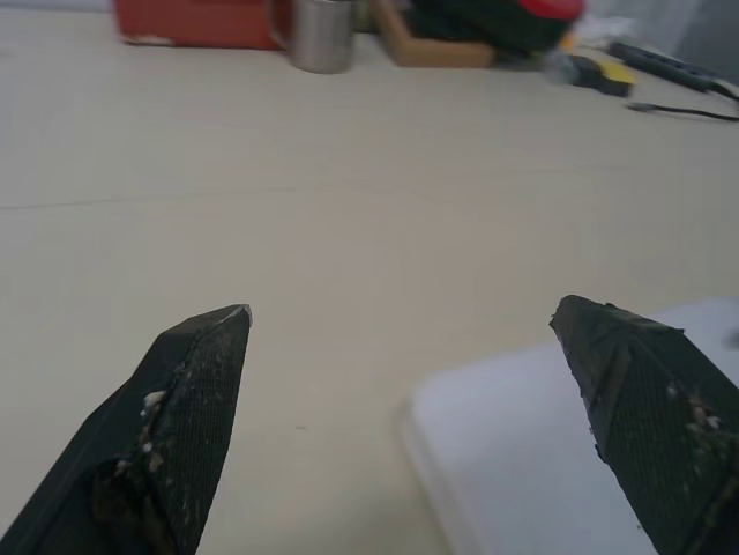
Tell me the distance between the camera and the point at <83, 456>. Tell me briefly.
I'd estimate 0.056 m.
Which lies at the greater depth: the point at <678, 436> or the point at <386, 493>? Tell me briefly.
The point at <386, 493>, I'd say.
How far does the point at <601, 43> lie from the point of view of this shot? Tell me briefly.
0.700 m from the camera.
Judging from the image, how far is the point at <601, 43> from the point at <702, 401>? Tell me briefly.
About 0.809 m apart.
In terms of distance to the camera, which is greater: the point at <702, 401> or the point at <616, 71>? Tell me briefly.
The farther one is the point at <616, 71>.
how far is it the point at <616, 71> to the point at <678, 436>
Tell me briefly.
I get 0.622 m.
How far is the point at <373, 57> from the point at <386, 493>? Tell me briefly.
~0.503 m
